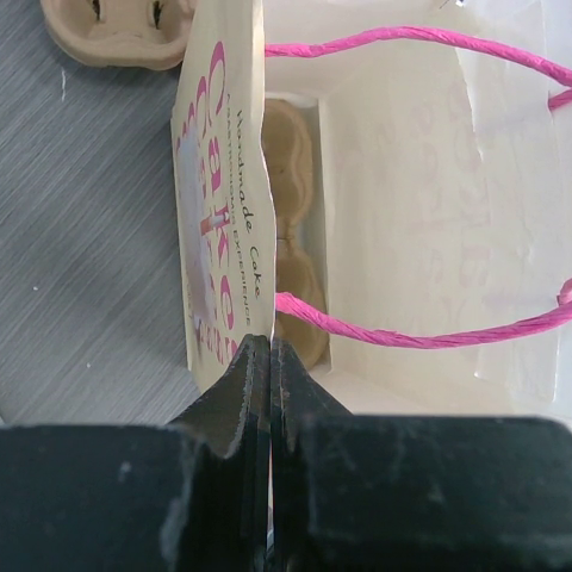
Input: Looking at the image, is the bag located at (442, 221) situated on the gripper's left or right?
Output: right
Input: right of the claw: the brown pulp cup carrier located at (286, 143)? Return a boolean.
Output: True
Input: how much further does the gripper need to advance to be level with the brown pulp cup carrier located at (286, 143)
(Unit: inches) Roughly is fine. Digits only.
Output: 10
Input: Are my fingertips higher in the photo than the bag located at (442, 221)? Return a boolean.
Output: False
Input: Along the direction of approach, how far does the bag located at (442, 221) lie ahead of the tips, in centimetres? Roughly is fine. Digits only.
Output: 12
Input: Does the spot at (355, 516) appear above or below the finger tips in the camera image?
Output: Below
